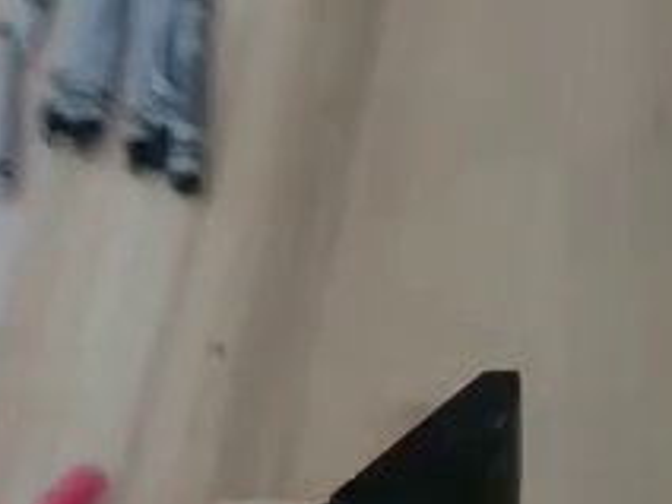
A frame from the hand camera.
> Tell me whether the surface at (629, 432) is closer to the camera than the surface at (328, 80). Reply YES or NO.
YES
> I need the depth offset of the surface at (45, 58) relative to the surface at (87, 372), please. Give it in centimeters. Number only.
7.1
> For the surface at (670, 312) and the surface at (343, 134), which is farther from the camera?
surface at (343, 134)
